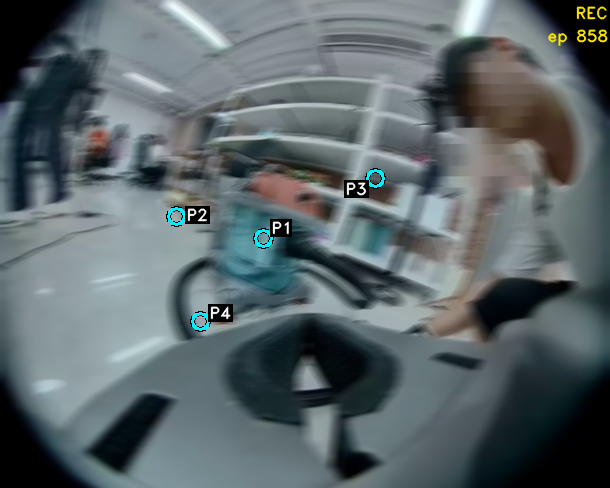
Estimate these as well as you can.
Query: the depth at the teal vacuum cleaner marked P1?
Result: 14.7 inches
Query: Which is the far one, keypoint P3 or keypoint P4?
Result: keypoint P3
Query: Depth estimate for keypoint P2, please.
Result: 45.0 inches
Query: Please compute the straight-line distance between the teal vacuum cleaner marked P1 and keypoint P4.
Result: 11.5 inches
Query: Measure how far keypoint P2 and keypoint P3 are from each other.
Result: 87.8 inches
